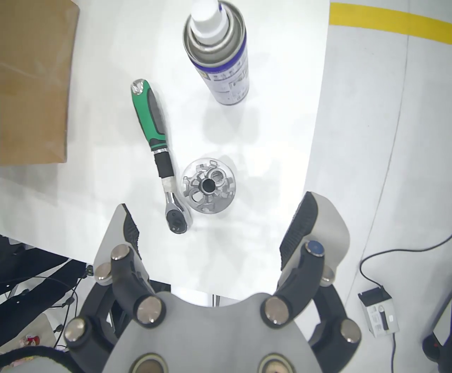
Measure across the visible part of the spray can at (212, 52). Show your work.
Actual span: about 4.3 cm
Opposite edges: (187, 54), (246, 50)
Span in the image = sqrt((246 - 187)^2 + (54 - 50)^2) = 59 px
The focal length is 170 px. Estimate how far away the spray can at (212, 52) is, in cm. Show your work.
Depth = focal length * actual span / span in the image = 170 * 4.3 / 59 = 12.4 cm
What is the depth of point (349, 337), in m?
0.056
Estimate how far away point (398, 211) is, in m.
0.709
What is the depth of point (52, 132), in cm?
24.2
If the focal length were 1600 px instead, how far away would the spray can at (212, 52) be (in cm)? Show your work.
Depth = focal length * actual span / span in the image = 1600 * 4.3 / 59 = 116.6 cm
